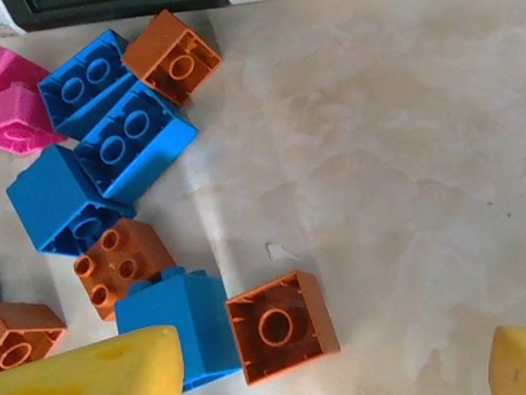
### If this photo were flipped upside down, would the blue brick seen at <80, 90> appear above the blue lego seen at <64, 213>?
no

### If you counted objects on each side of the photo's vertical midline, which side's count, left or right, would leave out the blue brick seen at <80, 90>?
right

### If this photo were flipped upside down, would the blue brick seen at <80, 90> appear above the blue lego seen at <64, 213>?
no

